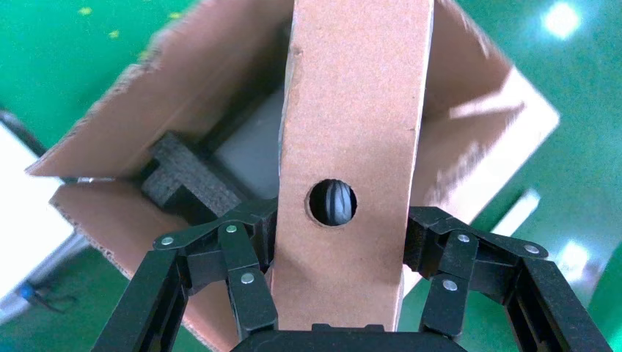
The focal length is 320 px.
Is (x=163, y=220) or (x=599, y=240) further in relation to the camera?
(x=599, y=240)

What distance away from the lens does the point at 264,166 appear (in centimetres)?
55.2

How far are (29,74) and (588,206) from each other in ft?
3.117

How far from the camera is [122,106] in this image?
320 mm

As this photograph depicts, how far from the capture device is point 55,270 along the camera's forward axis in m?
0.513

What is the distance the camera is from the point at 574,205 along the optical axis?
1.861 feet

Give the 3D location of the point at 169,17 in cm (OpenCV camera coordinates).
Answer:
(-21.9, -24.8, 48.5)

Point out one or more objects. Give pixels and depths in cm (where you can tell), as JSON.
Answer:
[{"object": "carton", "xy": [184, 95], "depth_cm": 40.7}, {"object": "box", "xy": [352, 132]}]

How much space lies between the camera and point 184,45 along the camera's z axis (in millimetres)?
331

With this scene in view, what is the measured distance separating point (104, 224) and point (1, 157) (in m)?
0.306

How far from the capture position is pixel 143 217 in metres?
0.404

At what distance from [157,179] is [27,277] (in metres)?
0.300

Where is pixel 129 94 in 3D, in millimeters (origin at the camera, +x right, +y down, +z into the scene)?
(-182, -85, 314)

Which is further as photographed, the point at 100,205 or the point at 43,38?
the point at 43,38

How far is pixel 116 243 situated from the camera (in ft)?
1.076

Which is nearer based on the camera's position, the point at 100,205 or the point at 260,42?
the point at 100,205

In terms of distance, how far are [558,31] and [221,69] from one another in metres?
0.557

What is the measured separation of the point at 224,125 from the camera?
54.4cm
